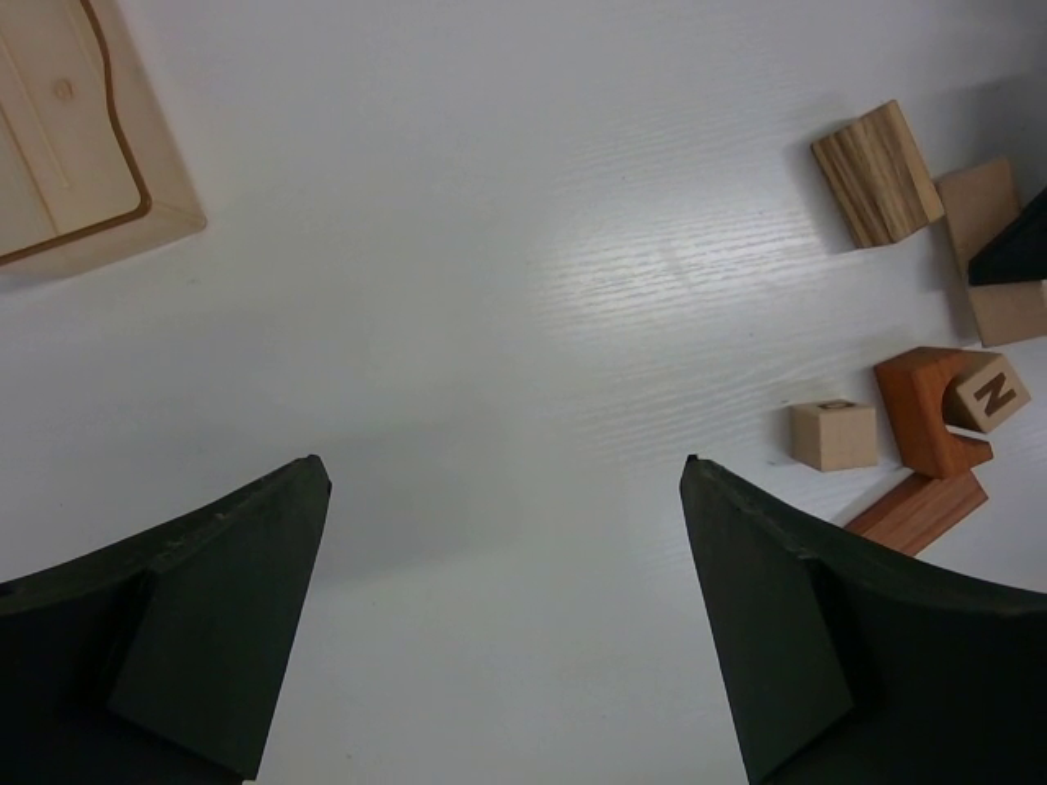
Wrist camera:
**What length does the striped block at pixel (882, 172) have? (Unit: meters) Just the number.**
0.060

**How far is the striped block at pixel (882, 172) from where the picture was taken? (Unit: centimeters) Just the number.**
29.4

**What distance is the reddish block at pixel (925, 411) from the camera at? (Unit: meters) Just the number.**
0.312

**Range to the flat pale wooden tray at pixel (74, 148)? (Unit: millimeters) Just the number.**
288

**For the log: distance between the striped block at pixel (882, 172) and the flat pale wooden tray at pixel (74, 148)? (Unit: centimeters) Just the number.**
37.1

